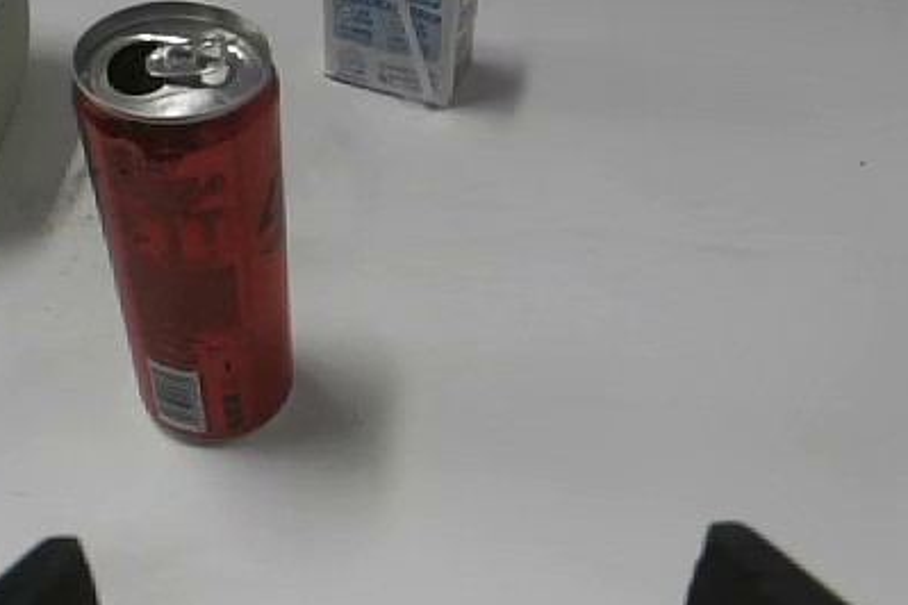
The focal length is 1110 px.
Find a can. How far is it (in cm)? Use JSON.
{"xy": [174, 80], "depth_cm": 29.1}
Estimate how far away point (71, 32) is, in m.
0.53
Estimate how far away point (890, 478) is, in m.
0.39
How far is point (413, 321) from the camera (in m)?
0.43
